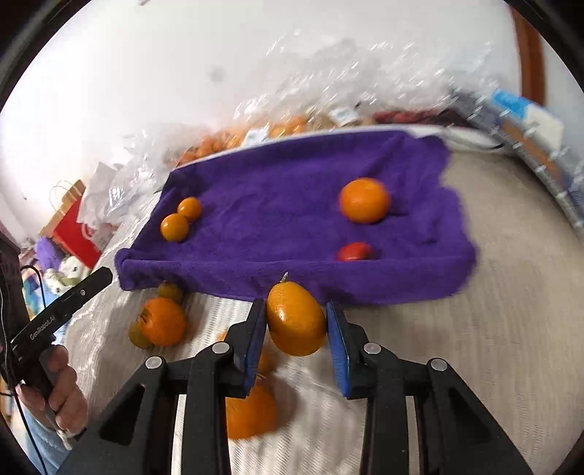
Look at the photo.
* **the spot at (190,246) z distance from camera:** 24cm
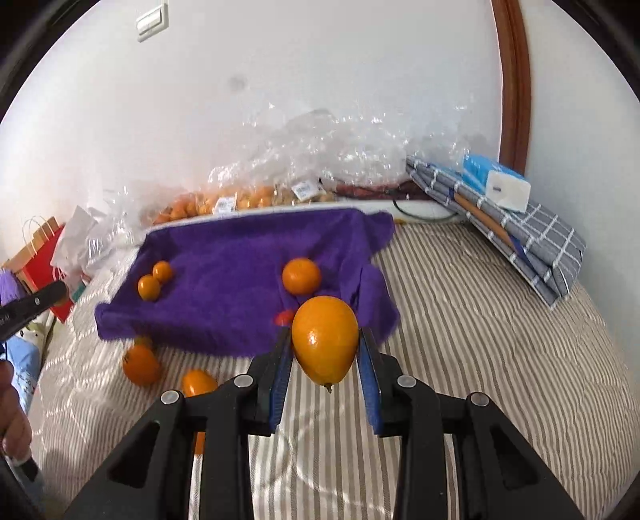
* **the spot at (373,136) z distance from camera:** 40cm
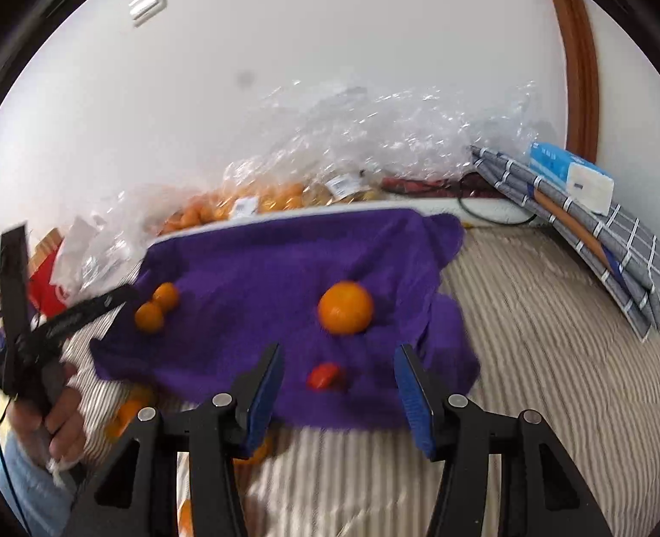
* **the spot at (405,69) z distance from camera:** 32cm
